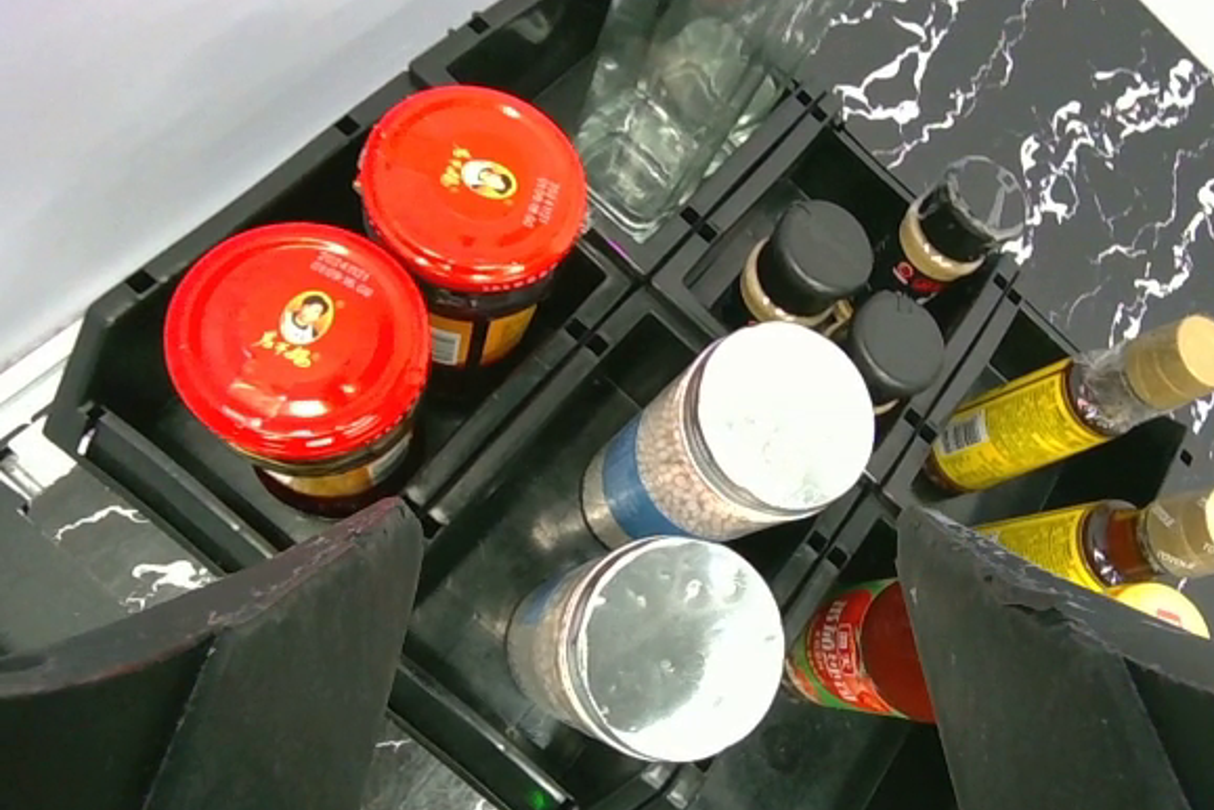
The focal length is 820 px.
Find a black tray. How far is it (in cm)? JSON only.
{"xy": [529, 47], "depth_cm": 35.9}
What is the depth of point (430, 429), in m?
0.337
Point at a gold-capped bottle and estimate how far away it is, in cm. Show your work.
Pixel: (1078, 403)
Edge pixels: (1061, 362), (1095, 446)
Span in pixels = sqrt((1095 - 1061)^2 + (446 - 362)^2) = 91 px
Physical span ≈ 3.7 cm
Distance = focal length * physical span / span in pixels = 820 * 3.7 / 91 = 33.3 cm
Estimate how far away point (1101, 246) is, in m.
0.509
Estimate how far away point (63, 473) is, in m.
0.315
